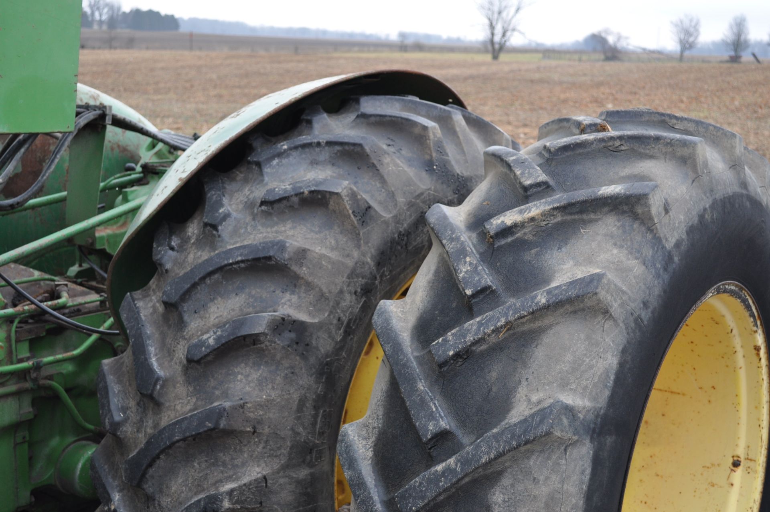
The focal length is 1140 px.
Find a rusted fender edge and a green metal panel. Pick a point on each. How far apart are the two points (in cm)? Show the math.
Rusted fender edge: pixel (227, 132), depth: about 253.3 cm
Green metal panel: pixel (85, 178), depth: about 292.8 cm
Difference in the image plane: about 42.8 cm
Depth difference = 292.8 - 253.3 = 39.5 cm
Straight-line distance = sqrt(difference in the image plane^2 + depth difference^2) = sqrt(42.8^2 + 39.5^2) = 58.2 cm
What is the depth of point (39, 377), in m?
2.76
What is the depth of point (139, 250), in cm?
258.9
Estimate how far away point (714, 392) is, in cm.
257.0
